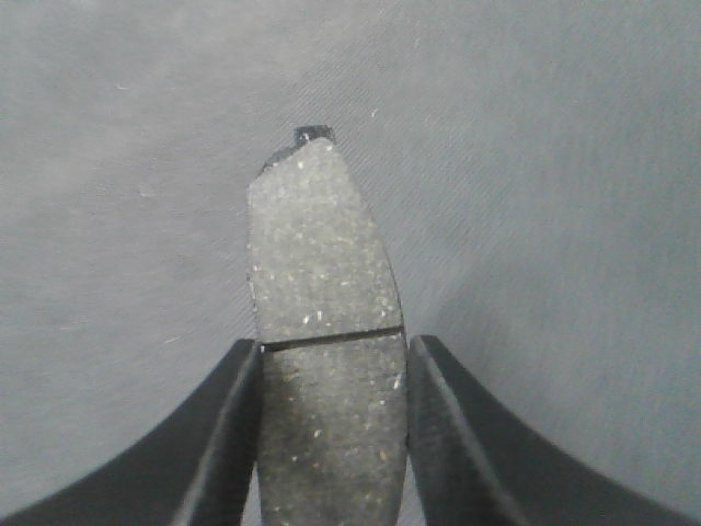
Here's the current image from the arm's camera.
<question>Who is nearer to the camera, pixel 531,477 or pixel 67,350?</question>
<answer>pixel 531,477</answer>
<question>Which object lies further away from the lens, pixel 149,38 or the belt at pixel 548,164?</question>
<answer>pixel 149,38</answer>
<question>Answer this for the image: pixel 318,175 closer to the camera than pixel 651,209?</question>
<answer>Yes.</answer>
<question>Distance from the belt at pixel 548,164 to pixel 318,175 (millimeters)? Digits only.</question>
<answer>168</answer>
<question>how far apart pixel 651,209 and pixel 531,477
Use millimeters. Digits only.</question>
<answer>234</answer>
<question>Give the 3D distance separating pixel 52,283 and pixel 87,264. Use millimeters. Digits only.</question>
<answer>19</answer>
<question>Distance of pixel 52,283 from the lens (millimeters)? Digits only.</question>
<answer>289</answer>
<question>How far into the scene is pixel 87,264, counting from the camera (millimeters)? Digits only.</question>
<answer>296</answer>
